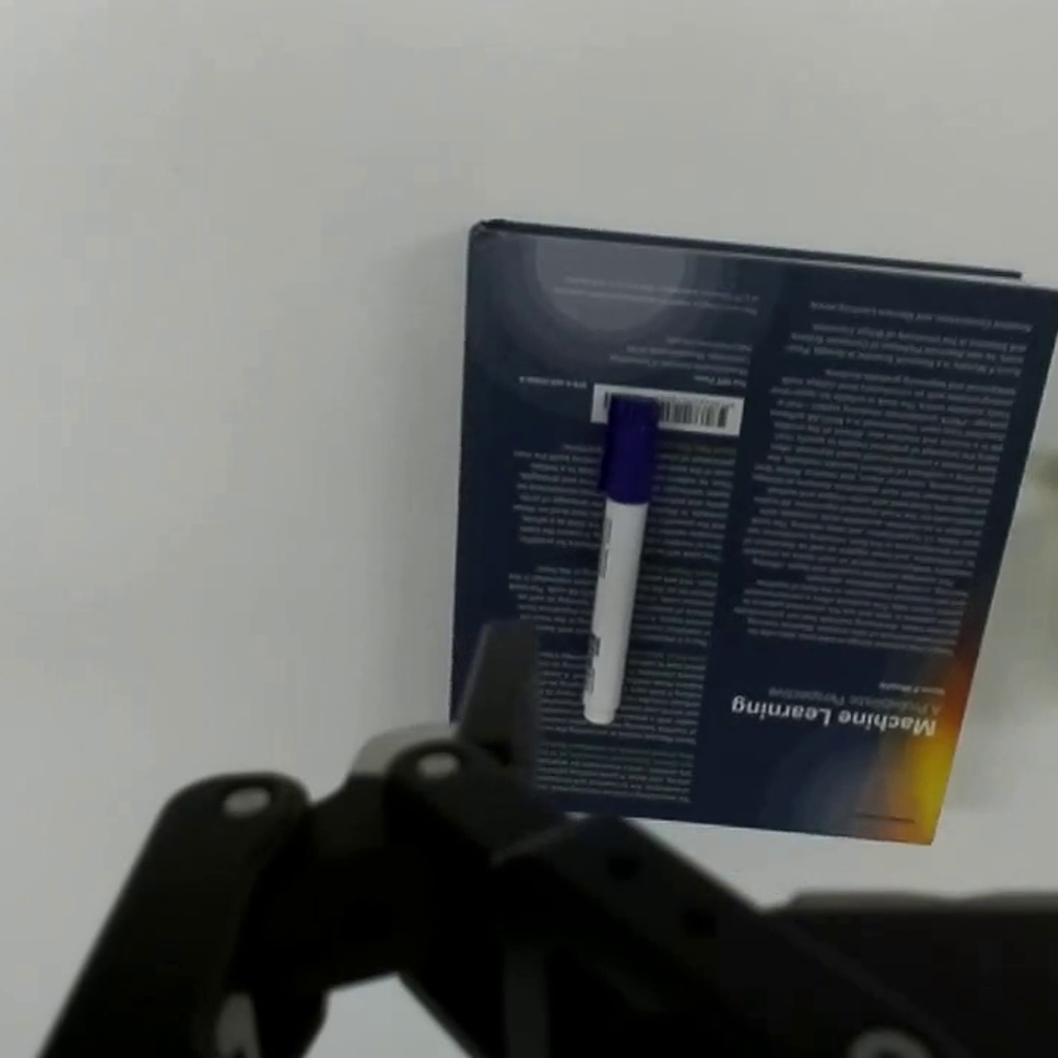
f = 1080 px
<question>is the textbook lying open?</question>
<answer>no, it's closed</answer>
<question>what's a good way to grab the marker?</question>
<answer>pinch across the middle of its barrel</answer>
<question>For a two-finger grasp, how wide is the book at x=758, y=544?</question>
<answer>Approx. 8.3 inches.</answer>
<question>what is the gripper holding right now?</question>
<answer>nothing, it looks empty</answer>
